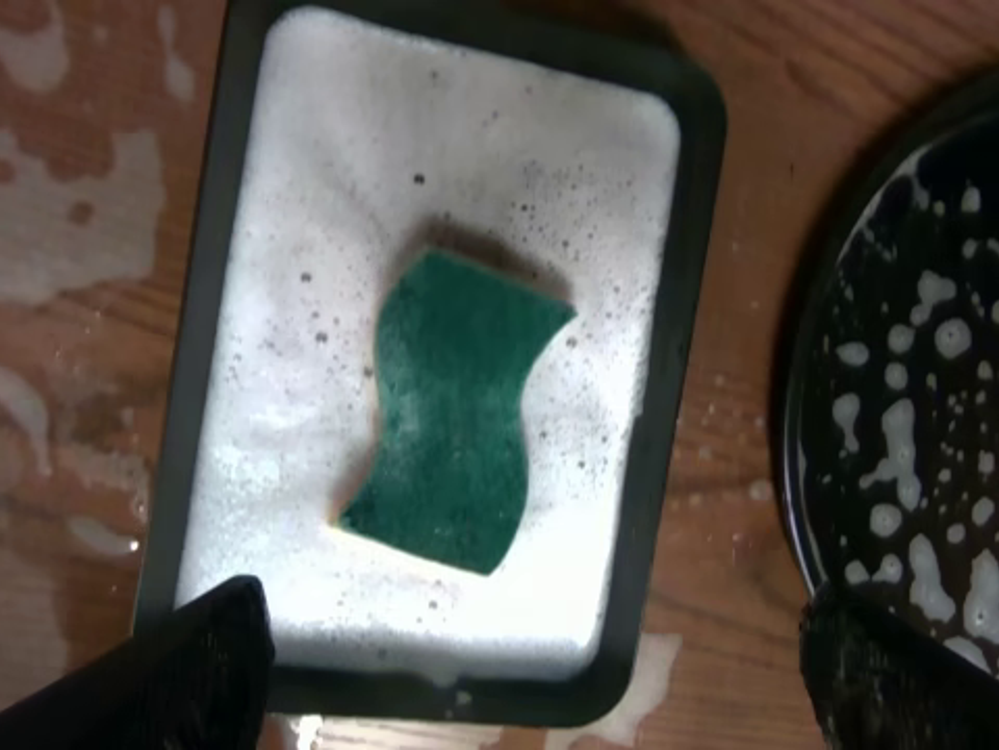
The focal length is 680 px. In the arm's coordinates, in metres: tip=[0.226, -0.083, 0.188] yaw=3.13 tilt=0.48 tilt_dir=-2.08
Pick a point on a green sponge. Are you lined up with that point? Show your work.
Green sponge: at (465, 330)
Spot straight below the gripper: (428, 445)
Error right in the picture ≈ 0.013 m
Error up in the picture ≈ 0.044 m
Picture right, in the arm's axes = (cos(yaw), sin(yaw)) = (cos(3.13), sin(3.13)) = (-1.000, 0.012)
Picture up, in the arm's axes = (-sin(yaw), cos(yaw)) = (-0.012, -1.000)
Move = error right * picture right + error up * picture up = 0.013 * (-1.000, 0.012) + 0.044 * (-0.012, -1.000) = (-0.014, -0.044) m
New position = tip + move = (0.226, -0.083) + (-0.014, -0.044) = (0.212, -0.127) m
Length of the move = sqrt((-0.014)^2 + (-0.044)^2) = 0.046 m
Lined up (within 0.02 m)? 0.046 >= 0.02, so no
